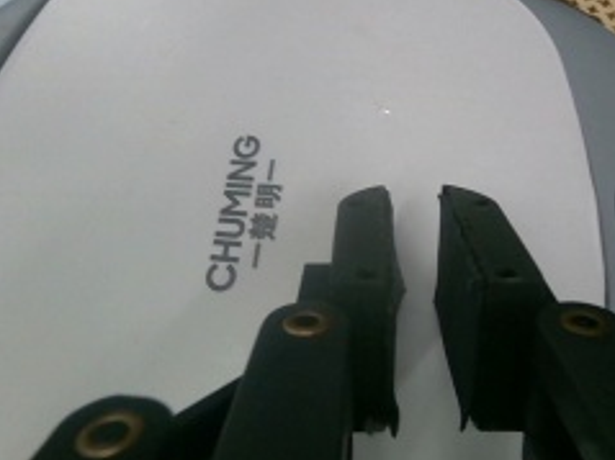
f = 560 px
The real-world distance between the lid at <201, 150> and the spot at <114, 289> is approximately 33 mm.
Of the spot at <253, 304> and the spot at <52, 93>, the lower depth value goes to the spot at <253, 304>.
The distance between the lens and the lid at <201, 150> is 116 mm.
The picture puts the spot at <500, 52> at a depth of 131 mm.
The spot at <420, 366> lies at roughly 93 mm from the camera.
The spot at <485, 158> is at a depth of 113 mm.
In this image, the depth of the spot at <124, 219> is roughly 107 mm.
